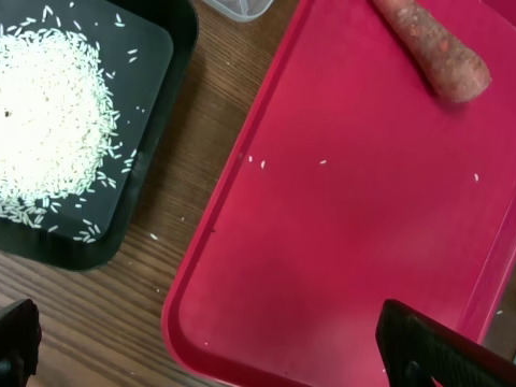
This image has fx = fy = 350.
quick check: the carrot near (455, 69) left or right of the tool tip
Right.

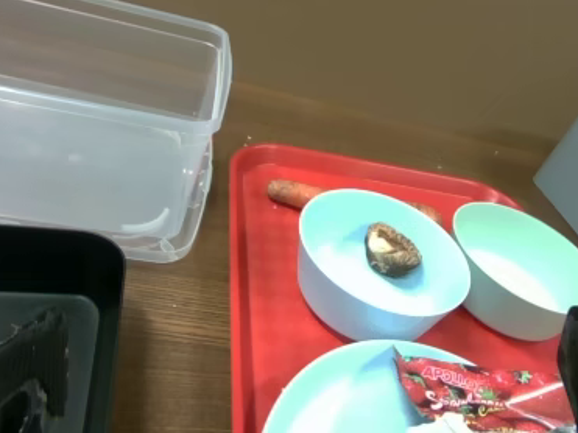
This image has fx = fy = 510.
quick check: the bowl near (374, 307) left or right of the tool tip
Right.

